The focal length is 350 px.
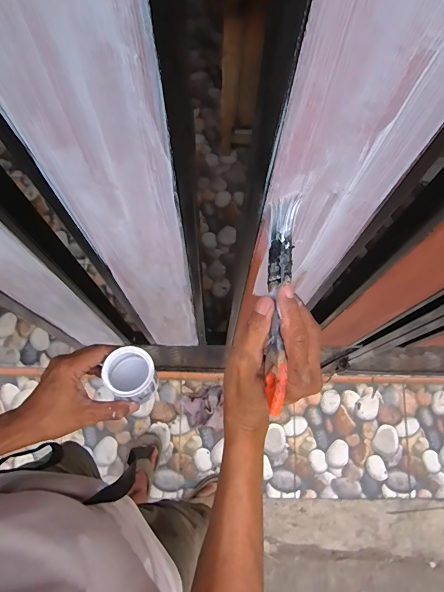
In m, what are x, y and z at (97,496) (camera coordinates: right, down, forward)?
(-0.155, 0.249, 0.439)

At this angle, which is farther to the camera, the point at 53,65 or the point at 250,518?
the point at 250,518

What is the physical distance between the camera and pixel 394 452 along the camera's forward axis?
4.122 ft

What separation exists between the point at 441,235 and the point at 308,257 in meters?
0.129

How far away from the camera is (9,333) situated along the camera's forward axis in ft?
4.254

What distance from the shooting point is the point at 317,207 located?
0.300 metres

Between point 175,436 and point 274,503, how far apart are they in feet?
1.351

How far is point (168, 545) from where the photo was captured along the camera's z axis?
0.522 metres

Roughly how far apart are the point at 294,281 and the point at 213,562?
0.305 m

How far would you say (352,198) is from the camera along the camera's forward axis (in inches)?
11.39

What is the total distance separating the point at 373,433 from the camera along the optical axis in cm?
127.2

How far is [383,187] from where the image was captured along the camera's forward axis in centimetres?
27.5

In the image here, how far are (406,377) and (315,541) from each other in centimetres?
64.2

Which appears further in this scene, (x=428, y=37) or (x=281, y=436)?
(x=281, y=436)

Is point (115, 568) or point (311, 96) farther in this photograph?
point (115, 568)

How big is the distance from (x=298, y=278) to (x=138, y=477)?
102.2cm

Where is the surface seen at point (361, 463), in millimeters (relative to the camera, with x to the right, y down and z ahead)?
(490, 590, 1246)

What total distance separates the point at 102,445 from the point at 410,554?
111.6 centimetres

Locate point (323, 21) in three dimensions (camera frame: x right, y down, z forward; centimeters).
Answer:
(4.7, -12.7, 16.4)

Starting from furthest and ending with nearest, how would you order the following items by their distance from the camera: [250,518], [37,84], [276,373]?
1. [250,518]
2. [276,373]
3. [37,84]

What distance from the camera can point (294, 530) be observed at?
1203 mm

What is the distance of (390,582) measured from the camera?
1164 millimetres

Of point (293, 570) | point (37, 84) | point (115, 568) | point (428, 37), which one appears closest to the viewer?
point (428, 37)
